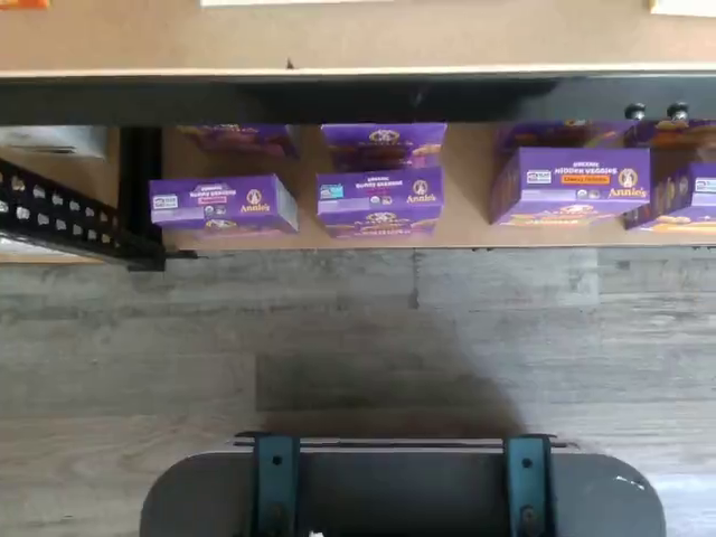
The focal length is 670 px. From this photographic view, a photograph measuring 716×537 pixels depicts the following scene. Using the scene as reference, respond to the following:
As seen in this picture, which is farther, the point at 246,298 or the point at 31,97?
the point at 246,298

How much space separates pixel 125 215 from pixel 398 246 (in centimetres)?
36.2

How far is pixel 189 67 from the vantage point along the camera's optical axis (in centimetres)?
28.7

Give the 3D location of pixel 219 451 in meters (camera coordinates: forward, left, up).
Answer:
(0.667, 0.146, -0.168)

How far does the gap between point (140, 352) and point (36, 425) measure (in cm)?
18.6

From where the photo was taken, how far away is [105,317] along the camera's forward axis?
1012 millimetres

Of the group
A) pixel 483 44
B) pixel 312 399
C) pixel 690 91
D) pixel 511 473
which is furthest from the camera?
pixel 312 399

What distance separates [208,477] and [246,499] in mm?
43

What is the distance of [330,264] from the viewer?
100.4 centimetres

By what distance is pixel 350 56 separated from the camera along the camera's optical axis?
284 mm

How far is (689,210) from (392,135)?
34.1 centimetres

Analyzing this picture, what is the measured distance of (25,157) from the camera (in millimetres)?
935

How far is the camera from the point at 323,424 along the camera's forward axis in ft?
3.243

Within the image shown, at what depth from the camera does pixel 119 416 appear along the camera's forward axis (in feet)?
3.287

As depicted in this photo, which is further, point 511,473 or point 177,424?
point 177,424

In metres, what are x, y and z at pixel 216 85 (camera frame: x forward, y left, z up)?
(0.298, 0.066, 0.086)

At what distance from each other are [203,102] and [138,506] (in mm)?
835

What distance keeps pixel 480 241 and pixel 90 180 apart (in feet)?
1.790

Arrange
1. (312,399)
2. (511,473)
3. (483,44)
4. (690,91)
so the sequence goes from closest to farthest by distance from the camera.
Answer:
(483,44) → (690,91) → (511,473) → (312,399)

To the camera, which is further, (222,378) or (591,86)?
(222,378)

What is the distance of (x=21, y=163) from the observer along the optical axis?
93.4 centimetres

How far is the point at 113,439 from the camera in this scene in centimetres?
100.0

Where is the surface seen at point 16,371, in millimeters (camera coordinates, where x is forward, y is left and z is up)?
(1011, 523, -136)
